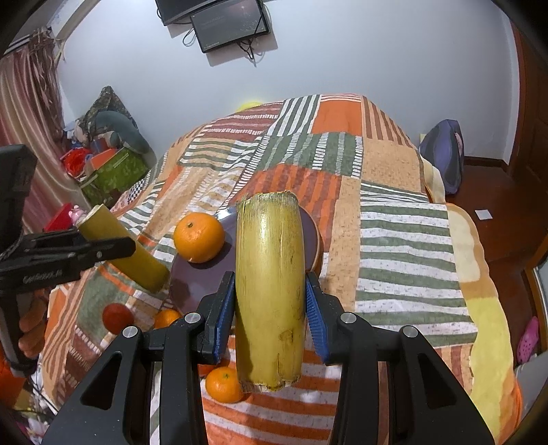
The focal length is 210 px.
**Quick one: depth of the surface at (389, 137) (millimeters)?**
I'd say 362 millimeters.

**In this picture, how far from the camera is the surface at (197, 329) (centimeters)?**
About 7.2 centimeters from the camera.

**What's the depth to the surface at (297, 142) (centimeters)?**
40.3 centimeters.

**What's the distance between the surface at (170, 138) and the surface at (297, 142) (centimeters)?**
About 132.7 centimeters, straight-line.

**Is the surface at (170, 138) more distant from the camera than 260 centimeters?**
no

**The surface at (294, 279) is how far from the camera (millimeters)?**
Close to 99 millimeters.

